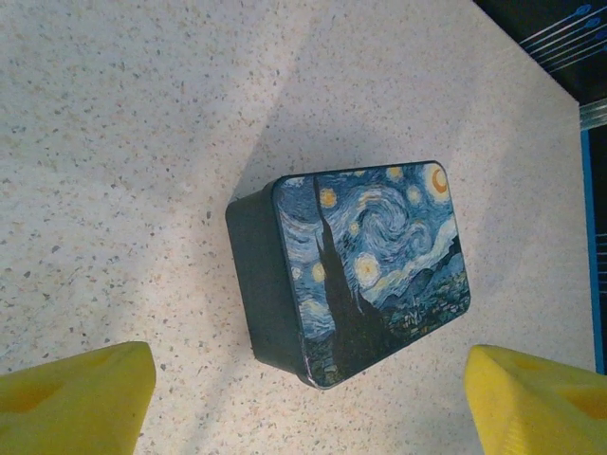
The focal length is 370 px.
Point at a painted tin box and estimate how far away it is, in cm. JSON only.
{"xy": [351, 270], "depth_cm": 23.7}
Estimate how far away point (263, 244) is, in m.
0.228
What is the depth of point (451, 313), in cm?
29.2
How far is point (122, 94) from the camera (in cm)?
24.2
